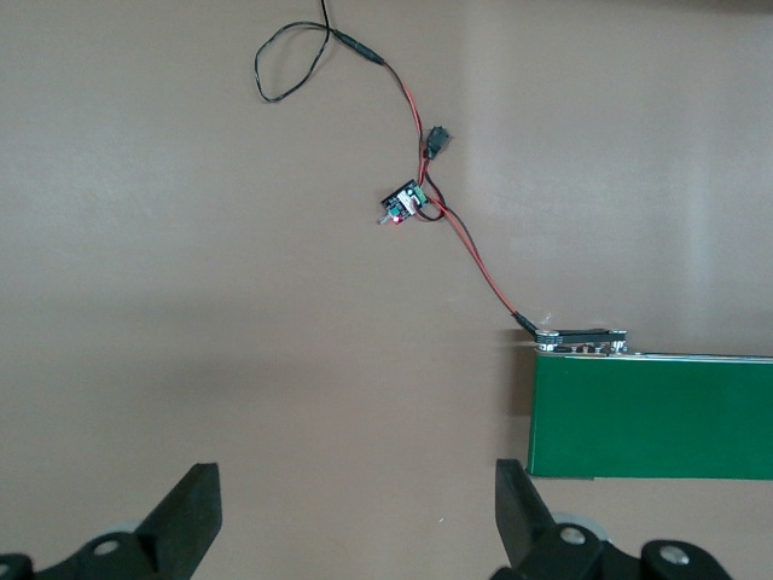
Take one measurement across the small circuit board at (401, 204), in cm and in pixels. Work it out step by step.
Actual size ≈ 6.3 cm
Edges: (379, 220), (421, 191)
Apparent size = √((421 - 379)² + (220 - 191)²) = 51 px
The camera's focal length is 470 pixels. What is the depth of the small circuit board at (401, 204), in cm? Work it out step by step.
Depth = focal length · actual size / apparent size = 470 · 6.3 / 51 = 58.1 cm
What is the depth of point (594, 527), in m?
0.65
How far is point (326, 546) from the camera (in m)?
0.64
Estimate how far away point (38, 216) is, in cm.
57.6
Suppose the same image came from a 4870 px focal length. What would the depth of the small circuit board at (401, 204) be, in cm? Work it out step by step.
Depth = focal length · actual size / apparent size = 4870 · 6.3 / 51 = 601.6 cm
